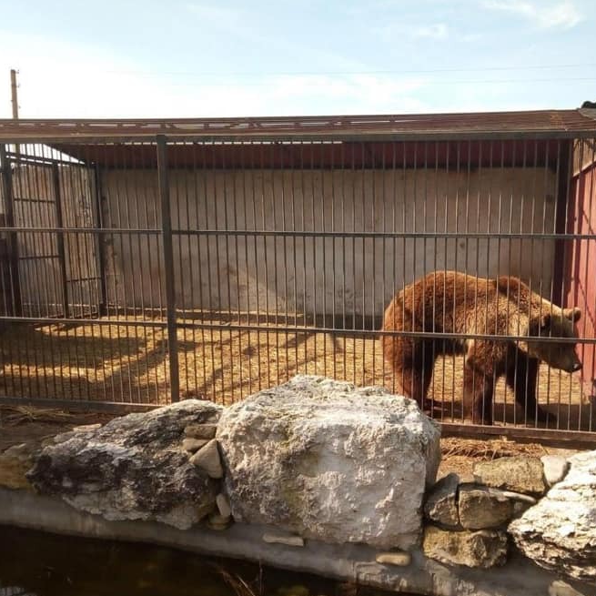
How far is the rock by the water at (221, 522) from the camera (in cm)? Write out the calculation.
Edge pixels: (207, 521), (232, 521)
Physical size ~ 16.4 cm
Size in the image = 232 - 207 = 25 px
Focal length ~ 620 px
Distance from the camera = focal length * physical size / size in the image = 620 * 16.4 / 25 = 406.7 cm
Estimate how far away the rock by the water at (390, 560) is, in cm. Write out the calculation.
Edge pixels: (375, 559), (411, 559)
Physical size ~ 22.0 cm
Size in the image = 411 - 375 = 36 px
Distance from the camera = focal length * physical size / size in the image = 620 * 22.0 / 36 = 378.9 cm
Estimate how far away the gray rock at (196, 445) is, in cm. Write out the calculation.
Edge pixels: (182, 440), (208, 442)
Physical size ~ 17.2 cm
Size in the image = sqrt((208 - 182)**2 + (442 - 440)**2) = 26 px
Distance from the camera = focal length * physical size / size in the image = 620 * 17.2 / 26 = 410.2 cm
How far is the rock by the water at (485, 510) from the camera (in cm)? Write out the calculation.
Edge pixels: (457, 508), (514, 508)
Physical size ~ 33.9 cm
Size in the image = 514 - 457 = 57 px
Distance from the camera = focal length * physical size / size in the image = 620 * 33.9 / 57 = 368.7 cm
